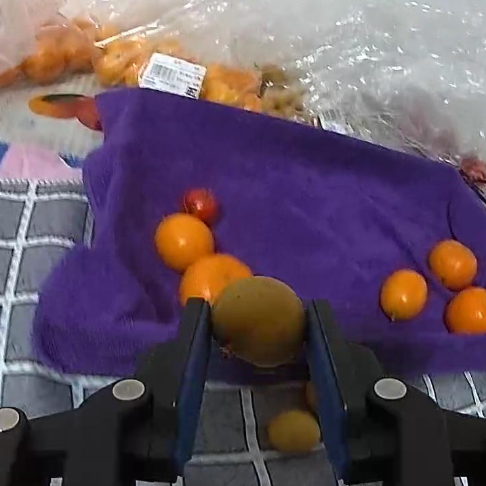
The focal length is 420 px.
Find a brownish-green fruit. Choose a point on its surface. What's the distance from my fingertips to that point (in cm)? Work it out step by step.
Where the fingertips would meet: at (256, 314), depth: about 13.1 cm
Brownish-green fruit: at (259, 321), depth: about 10.9 cm
Ahead = object depth - fingertip depth = 10.9 - 13.1 = -2.2 cm
Right of the fingertips: about 0.1 cm
Down from the fingertips: about -0.4 cm
Total distance = sqrt(ahead^2 + right^2 + down^2) = sqrt((-2.2)^2 + 0.1^2 + (-0.4)^2) = 2.2 cm
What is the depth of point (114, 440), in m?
0.061
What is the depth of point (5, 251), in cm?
20.1
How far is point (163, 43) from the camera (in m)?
0.354
